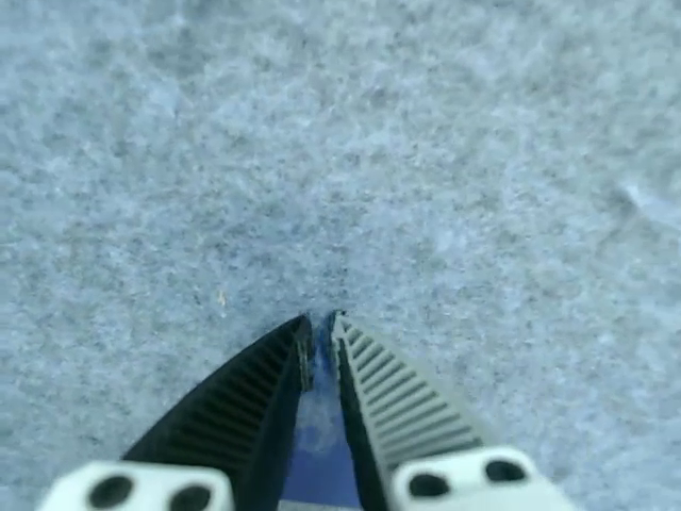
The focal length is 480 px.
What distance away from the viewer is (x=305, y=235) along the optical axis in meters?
0.106

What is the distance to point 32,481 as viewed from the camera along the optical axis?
0.145 metres

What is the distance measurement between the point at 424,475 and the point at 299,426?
63 mm

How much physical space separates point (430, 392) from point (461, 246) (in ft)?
0.108

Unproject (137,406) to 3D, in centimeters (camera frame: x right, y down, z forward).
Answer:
(-5.5, 4.1, 13.1)

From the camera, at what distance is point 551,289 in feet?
0.369

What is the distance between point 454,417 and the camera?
0.089 metres

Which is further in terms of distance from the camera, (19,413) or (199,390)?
(19,413)

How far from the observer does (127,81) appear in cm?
9.2

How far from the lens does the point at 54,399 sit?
0.130 m

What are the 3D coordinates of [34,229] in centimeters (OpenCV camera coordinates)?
(-6.8, -0.6, 10.7)

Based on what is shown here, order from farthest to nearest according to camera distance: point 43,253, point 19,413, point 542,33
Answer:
point 19,413
point 43,253
point 542,33

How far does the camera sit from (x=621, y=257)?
0.108m

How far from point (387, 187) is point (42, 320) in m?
0.090

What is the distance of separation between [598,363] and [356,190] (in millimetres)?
77

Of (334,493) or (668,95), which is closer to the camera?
(668,95)

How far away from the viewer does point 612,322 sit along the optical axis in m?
0.117

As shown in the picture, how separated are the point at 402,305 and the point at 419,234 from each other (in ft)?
0.062

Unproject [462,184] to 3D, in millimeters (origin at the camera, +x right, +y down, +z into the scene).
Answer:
(25, -15, 101)

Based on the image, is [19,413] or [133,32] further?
[19,413]

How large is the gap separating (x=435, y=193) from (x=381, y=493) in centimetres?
5.8

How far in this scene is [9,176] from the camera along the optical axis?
4.01 inches

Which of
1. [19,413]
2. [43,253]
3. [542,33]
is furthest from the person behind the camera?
[19,413]
